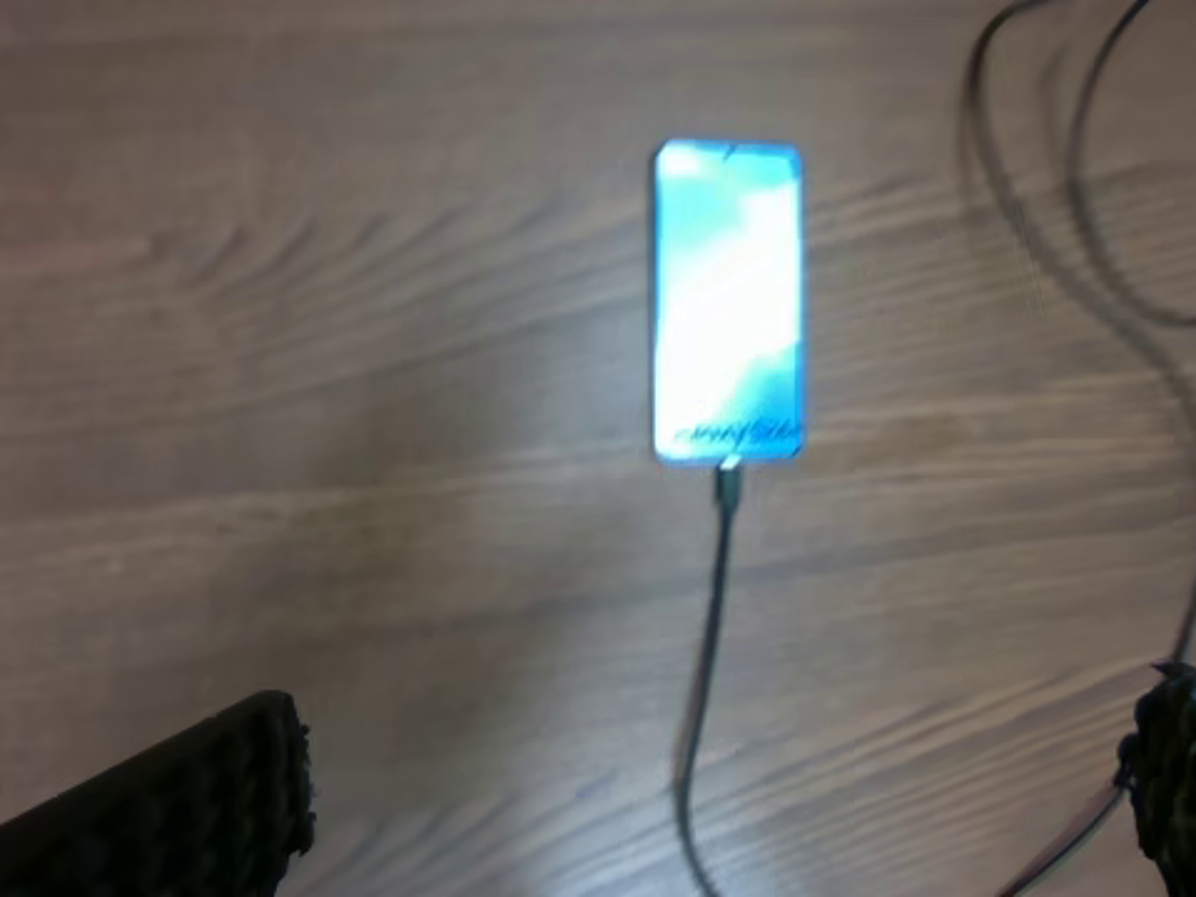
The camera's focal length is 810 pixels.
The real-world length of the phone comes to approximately 16.0 cm.
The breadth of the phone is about 7.5 cm.
